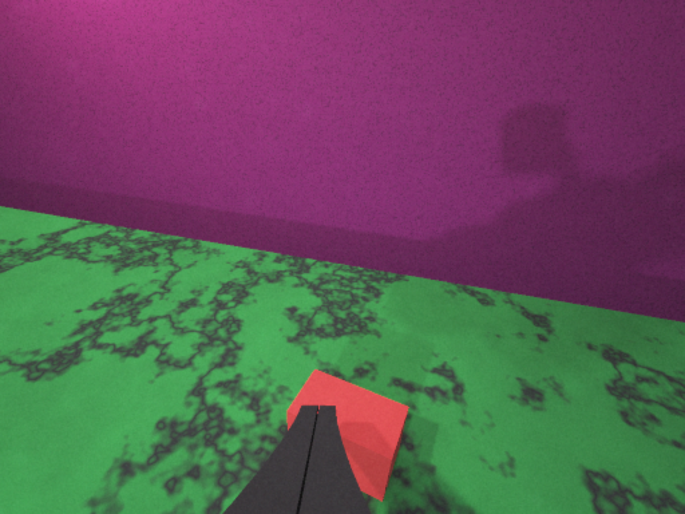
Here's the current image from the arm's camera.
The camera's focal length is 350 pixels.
**Question:** What depth does the camera see the block at pixel <359, 427> at, in millimeters? Number only.
**Answer:** 168

**Question:** Where along the depth axis is the spot at <555, 208>, counting from the camera, in millimeters? Number only.
**Answer:** 590

**Question:** How much larger is the depth of the spot at <143, 217> than that of the spot at <190, 3>, in millimeters? Number only.
**Answer:** 245

**Question:** Okay, the spot at <505, 486> versus the spot at <505, 403>: which one's closer to the camera?
**Answer:** spot at <505, 486>

**Question:** What's the spatial distance between the spot at <505, 486> and the block at pixel <359, 427>, in millimeters? Number only.
**Answer:** 89

**Question:** How far is it from the spot at <555, 208> over to the spot at <143, 217>, in millimeters? Number only.
**Answer:** 859

**Question:** Could you check which is nearer to the camera, the spot at <666, 123> or the spot at <178, 109>?
**Answer:** spot at <666, 123>

**Question:** dist the spot at <666, 123> to the spot at <190, 3>, in millimeters? Number only.
**Answer:** 754

